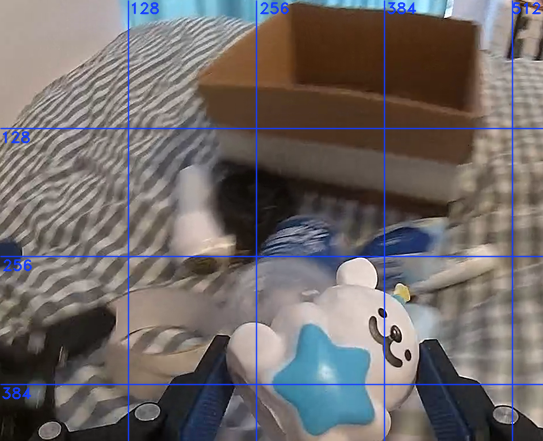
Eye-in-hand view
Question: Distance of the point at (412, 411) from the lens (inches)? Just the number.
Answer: 4.8

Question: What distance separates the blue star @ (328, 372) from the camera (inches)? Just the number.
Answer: 3.4

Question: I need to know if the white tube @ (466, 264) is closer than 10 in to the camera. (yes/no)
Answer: Yes

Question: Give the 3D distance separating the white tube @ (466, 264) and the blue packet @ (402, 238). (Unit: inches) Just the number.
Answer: 1.9

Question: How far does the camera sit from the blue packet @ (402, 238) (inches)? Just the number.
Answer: 8.7

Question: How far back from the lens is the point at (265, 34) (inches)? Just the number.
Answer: 13.5

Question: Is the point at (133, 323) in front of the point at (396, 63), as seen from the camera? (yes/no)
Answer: Yes

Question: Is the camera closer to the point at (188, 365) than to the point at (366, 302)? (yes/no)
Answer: No

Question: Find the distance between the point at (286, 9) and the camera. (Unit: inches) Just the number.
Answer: 14.2

